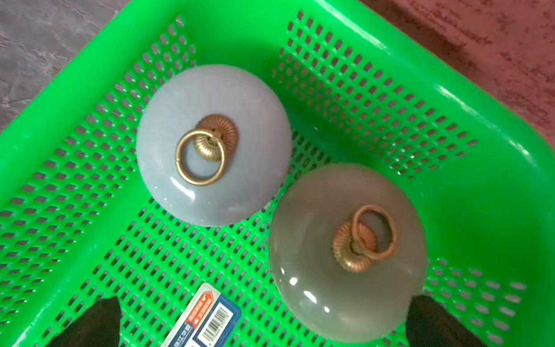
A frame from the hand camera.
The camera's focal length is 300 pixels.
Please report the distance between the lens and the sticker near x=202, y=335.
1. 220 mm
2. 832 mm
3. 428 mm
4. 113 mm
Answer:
1
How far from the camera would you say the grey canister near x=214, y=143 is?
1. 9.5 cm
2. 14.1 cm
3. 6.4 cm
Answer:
2
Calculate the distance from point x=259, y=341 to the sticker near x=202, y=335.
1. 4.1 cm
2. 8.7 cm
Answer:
1
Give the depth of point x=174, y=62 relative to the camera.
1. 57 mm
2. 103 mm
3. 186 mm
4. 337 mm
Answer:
3
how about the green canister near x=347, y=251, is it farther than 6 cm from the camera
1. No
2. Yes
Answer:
2
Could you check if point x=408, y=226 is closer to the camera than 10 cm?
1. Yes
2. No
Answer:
2
